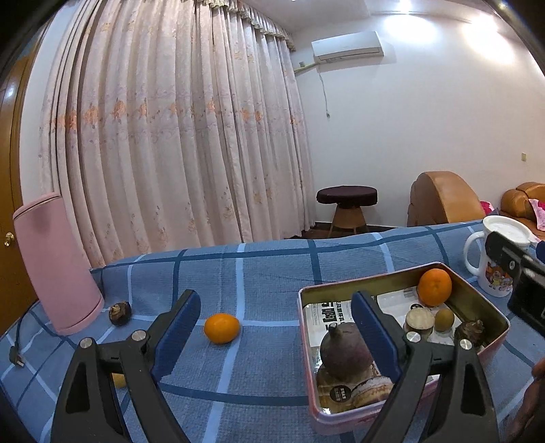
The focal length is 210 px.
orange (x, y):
(435, 287)
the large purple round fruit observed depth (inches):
5.5
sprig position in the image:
No sprig in view
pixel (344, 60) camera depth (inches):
67.8
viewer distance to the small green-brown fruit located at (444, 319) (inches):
6.2
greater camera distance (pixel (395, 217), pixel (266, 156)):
pixel (395, 217)
